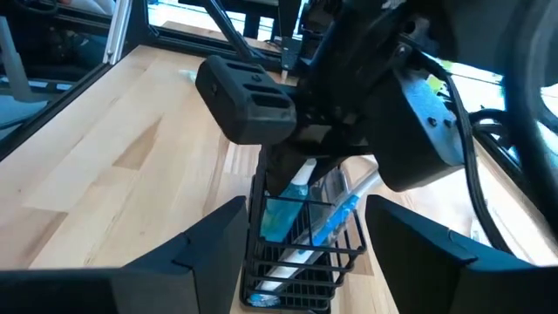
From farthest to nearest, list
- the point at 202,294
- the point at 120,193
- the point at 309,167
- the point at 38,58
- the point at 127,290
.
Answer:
the point at 38,58 > the point at 120,193 > the point at 309,167 > the point at 202,294 > the point at 127,290

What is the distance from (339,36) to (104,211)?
0.906ft

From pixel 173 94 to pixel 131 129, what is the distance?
11.3cm

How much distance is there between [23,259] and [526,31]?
1.153 ft

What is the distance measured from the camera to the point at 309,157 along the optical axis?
0.189 m

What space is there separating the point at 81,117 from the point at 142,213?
19.3 centimetres

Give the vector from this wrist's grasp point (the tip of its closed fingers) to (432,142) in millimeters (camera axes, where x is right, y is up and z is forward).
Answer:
(61, 25, 27)

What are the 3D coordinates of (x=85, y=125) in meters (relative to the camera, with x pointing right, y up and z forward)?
(-0.263, 0.042, 0.371)

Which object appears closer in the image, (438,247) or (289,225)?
(438,247)

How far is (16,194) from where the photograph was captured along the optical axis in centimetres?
27.6

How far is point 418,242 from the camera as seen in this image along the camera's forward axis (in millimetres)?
72

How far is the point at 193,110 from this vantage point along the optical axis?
45.2cm

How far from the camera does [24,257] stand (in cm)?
23.5

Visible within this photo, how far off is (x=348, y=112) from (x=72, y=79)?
1377mm

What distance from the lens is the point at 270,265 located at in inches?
8.54

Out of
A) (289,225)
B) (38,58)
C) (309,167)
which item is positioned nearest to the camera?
(309,167)

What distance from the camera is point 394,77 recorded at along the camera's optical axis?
0.491 ft

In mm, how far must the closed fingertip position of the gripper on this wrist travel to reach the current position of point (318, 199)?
146

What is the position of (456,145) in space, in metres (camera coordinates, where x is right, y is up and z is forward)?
(0.089, 0.006, 0.146)

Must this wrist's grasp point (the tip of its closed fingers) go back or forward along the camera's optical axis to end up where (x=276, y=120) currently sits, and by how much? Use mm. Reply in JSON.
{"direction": "forward", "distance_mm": 30}

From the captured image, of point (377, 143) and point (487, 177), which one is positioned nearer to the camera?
point (377, 143)

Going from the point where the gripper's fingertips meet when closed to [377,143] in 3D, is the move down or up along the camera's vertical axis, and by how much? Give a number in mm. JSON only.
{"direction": "up", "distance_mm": 26}

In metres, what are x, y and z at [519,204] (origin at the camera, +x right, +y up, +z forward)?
(0.377, -0.077, 0.450)

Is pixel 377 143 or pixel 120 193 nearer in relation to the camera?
pixel 377 143

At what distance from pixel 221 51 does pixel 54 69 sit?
3.091 ft

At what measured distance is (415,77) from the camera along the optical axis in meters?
0.161

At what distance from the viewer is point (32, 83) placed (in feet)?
3.792
